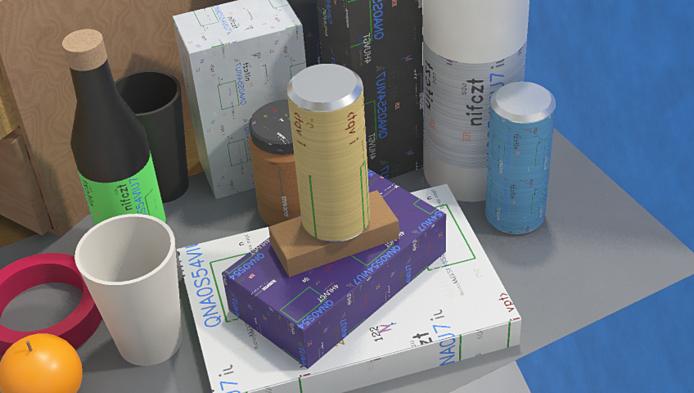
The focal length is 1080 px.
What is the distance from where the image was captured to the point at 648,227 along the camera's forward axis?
3.131 feet

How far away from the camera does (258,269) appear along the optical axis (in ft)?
2.74

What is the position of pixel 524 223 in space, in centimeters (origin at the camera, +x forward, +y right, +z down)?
(94.3, 15.5, 2.4)

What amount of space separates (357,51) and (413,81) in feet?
0.24

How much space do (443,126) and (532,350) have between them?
212 mm

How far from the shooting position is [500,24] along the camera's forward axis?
863 millimetres

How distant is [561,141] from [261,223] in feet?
0.99

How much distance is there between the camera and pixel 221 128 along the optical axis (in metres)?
0.96

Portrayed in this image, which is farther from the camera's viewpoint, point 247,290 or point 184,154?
point 184,154

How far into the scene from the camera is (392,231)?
0.84 metres

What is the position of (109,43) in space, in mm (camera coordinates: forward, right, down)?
(950, -209, -134)

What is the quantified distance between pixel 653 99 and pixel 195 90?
0.52 meters

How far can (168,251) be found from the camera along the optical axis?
0.84 m

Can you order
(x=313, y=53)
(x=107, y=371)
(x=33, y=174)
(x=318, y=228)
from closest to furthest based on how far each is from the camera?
(x=318, y=228), (x=107, y=371), (x=33, y=174), (x=313, y=53)

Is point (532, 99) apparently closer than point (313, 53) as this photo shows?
Yes

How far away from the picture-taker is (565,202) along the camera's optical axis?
98.3cm

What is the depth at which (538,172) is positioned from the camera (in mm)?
907
